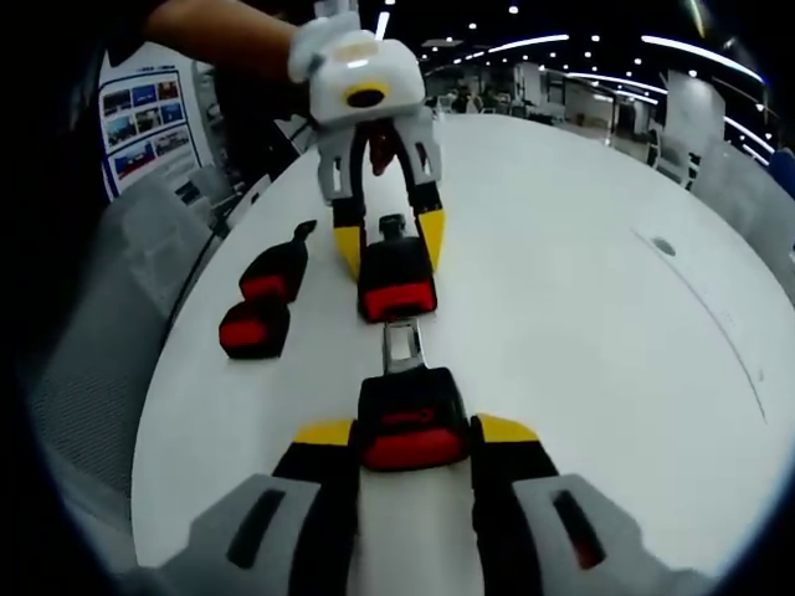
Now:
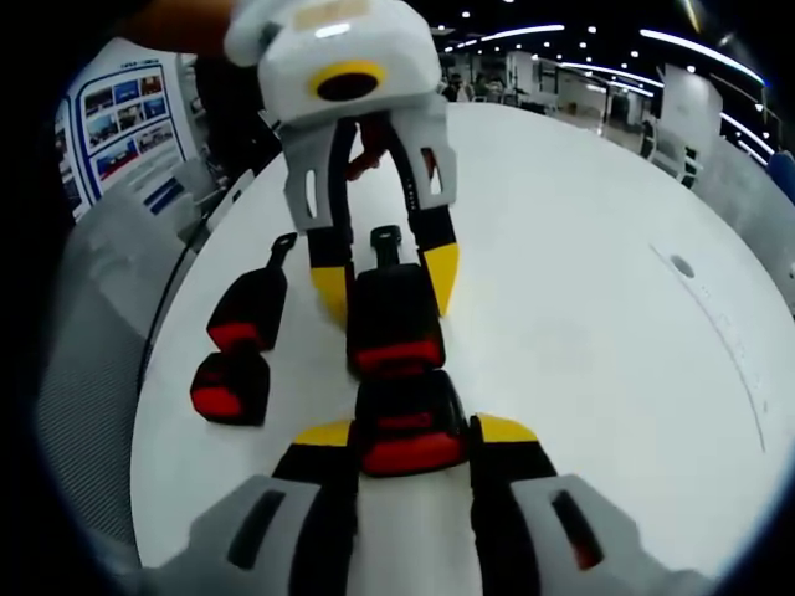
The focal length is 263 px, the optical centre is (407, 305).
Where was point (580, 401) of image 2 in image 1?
[557, 339]
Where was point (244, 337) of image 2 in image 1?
[270, 287]
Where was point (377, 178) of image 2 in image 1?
[386, 180]
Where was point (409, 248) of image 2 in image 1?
[412, 229]
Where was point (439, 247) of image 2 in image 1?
[429, 212]
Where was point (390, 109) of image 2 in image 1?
[393, 116]
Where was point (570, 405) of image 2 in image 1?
[547, 341]
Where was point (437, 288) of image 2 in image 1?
[430, 247]
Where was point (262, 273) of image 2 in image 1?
[287, 246]
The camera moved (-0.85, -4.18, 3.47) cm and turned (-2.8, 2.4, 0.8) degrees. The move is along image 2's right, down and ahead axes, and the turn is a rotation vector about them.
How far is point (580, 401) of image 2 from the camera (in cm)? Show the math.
In image 1: (557, 339)
Lens distortion: too large to triangulate
Depth by eye ~ 11.9 cm
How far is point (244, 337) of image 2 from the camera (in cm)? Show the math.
In image 1: (270, 287)
Lens distortion: too large to triangulate
Depth by eye ~ 14.8 cm
